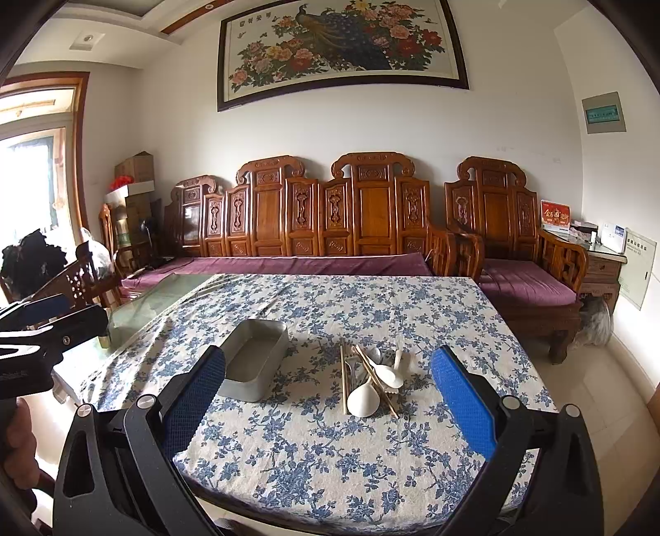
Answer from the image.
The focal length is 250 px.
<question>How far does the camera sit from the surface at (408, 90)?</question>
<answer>Somewhere near 1.26 m.</answer>
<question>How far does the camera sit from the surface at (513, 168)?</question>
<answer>Somewhere near 1.23 m.</answer>
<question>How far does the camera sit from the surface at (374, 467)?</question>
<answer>Somewhere near 0.28 m.</answer>
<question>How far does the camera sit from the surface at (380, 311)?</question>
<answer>Somewhere near 0.71 m.</answer>
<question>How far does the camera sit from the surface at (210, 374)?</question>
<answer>Somewhere near 0.09 m.</answer>
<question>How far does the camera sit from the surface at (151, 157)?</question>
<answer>Somewhere near 1.76 m.</answer>
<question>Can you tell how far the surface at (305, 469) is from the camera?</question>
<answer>Approximately 0.29 m.</answer>
